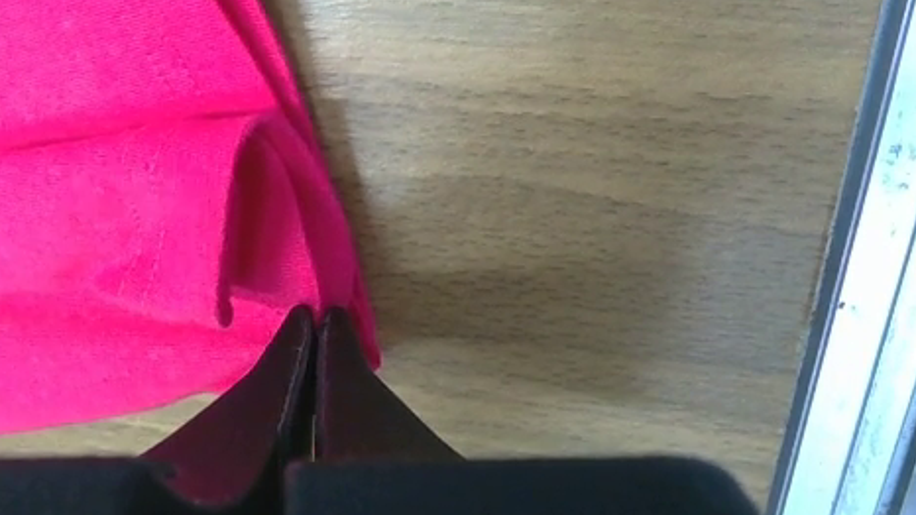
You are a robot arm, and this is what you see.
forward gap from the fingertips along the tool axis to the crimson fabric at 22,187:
0.024m.
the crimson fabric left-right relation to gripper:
Left.
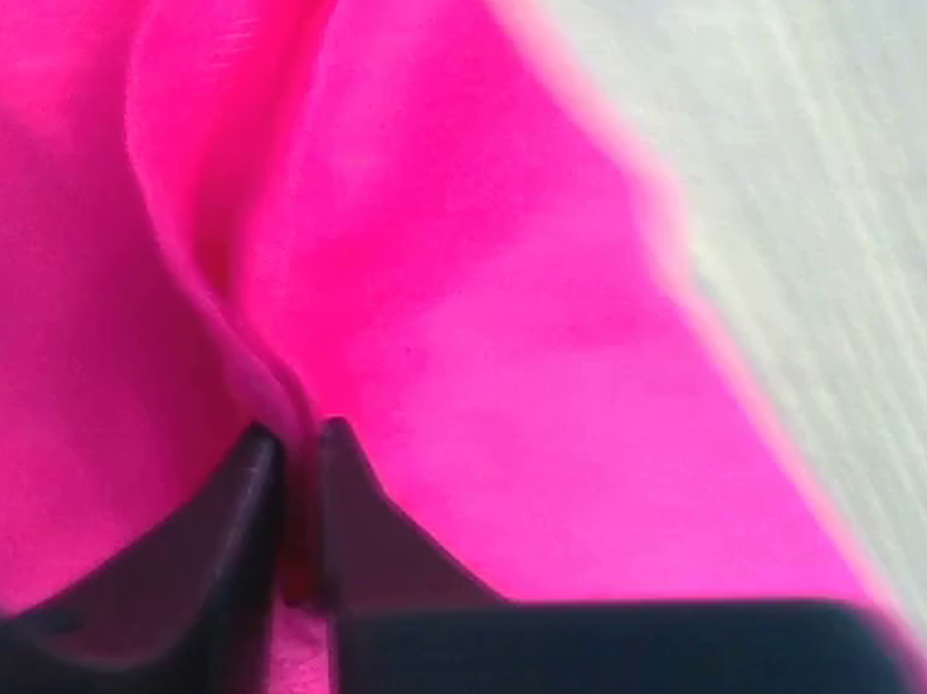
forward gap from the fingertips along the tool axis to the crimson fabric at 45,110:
0.037m.
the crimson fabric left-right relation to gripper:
Left.
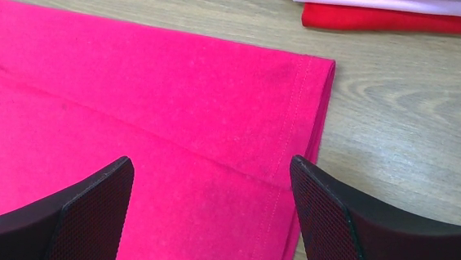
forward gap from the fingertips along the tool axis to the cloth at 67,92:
0.155m.
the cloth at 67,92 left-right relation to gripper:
Left.
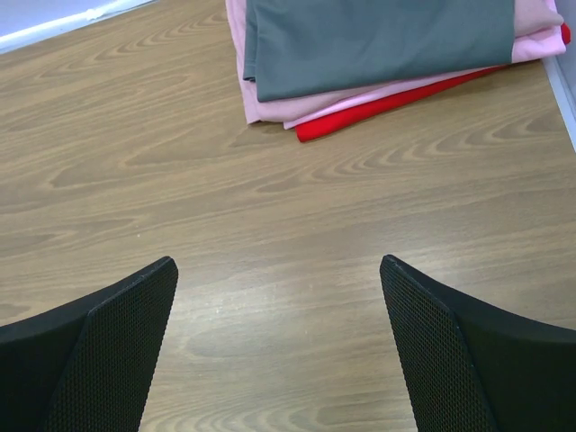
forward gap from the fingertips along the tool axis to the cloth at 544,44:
0.219m.
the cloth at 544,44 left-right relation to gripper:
Right.
